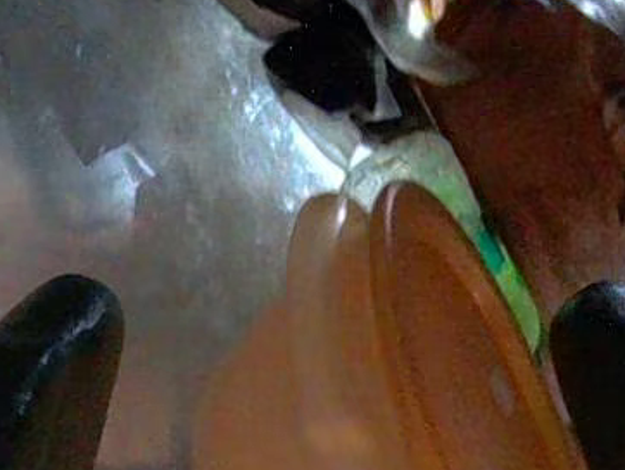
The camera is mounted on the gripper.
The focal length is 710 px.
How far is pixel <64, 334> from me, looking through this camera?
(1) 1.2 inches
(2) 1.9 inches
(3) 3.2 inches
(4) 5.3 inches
(3) 3.2 inches
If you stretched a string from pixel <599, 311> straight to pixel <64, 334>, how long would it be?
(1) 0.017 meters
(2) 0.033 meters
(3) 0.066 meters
(3) 0.066 meters
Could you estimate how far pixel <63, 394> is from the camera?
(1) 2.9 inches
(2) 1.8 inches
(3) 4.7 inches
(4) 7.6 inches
(1) 2.9 inches
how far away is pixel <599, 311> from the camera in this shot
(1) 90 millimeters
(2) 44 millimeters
(1) 90 millimeters
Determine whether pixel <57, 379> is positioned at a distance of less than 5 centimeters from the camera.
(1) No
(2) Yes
(1) No
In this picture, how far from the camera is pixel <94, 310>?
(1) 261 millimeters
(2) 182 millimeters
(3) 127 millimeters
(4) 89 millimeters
(4) 89 millimeters
